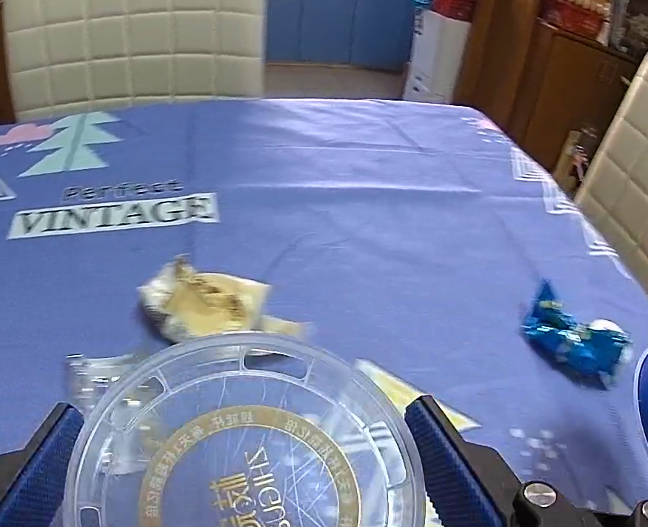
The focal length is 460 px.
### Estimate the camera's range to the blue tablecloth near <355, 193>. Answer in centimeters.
39.1 centimeters, roughly.

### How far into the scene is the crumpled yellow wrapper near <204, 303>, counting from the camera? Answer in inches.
Estimated at 9.8 inches.

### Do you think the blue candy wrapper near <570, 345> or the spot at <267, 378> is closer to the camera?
That's the spot at <267, 378>.

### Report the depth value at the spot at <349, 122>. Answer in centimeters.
Close to 49.6 centimeters.

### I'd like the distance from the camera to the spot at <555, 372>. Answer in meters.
0.277 meters or so.

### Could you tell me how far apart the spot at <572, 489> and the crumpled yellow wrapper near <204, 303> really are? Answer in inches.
Estimated: 9.6 inches.

